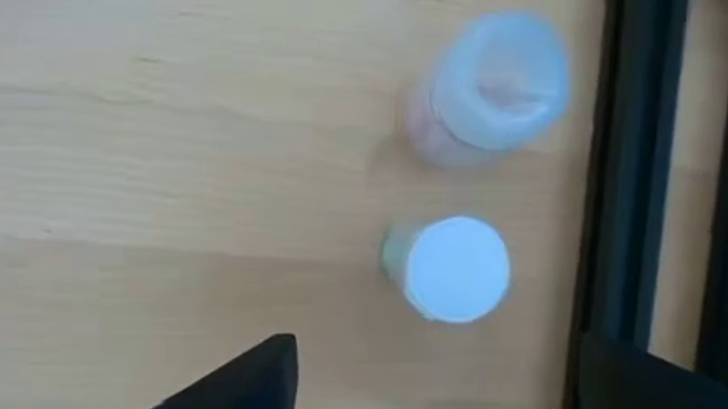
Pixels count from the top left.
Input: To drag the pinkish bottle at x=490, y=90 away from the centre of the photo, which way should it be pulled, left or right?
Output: Right
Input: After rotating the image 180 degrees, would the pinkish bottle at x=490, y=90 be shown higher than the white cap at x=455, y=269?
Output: No
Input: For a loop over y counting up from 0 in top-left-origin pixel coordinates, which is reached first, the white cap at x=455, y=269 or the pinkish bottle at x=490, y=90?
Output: The pinkish bottle
